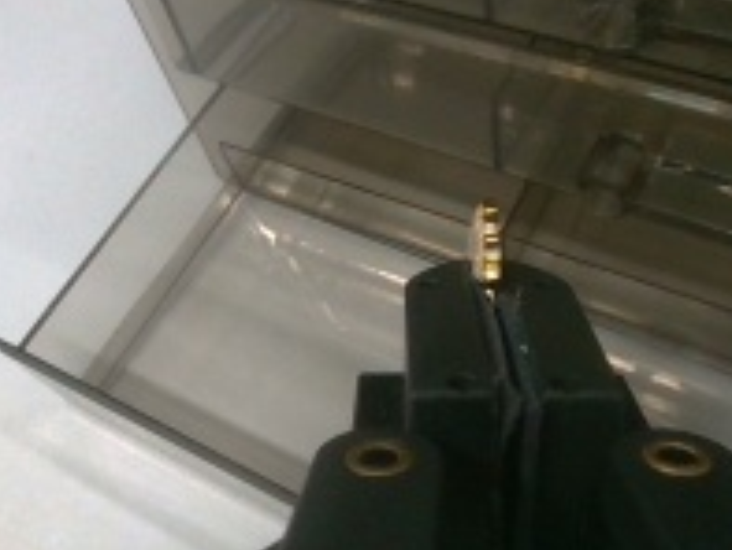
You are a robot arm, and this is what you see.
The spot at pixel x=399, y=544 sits 6.2 centimetres from the camera.
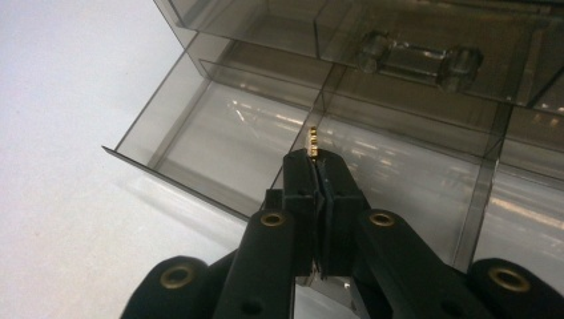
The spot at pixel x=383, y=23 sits 8.6 centimetres from the camera.
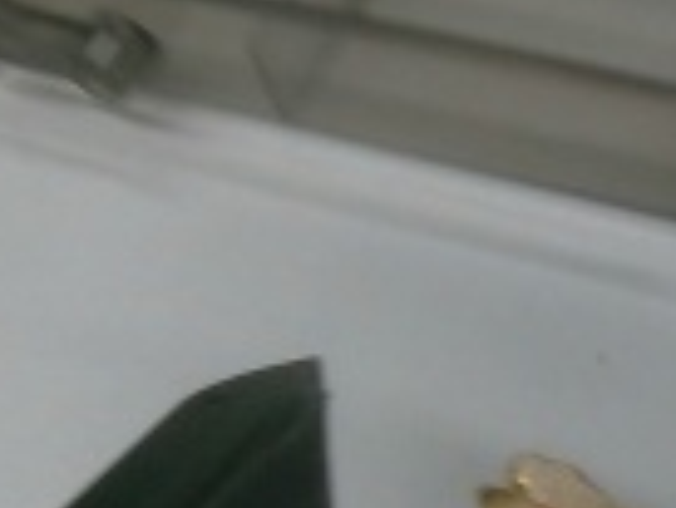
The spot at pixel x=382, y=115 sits 17.5 centimetres from the camera.
